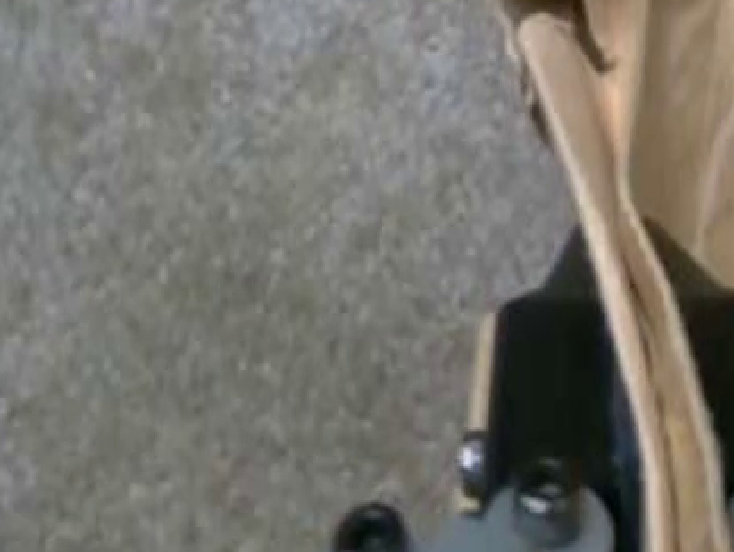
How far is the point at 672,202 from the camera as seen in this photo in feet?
0.511

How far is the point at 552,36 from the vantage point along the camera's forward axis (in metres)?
0.131

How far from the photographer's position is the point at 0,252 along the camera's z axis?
0.585 ft

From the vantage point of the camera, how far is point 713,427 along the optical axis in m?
0.099

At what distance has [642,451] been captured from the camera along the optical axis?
99 millimetres

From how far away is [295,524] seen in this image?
15.2cm

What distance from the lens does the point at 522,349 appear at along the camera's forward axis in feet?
0.366
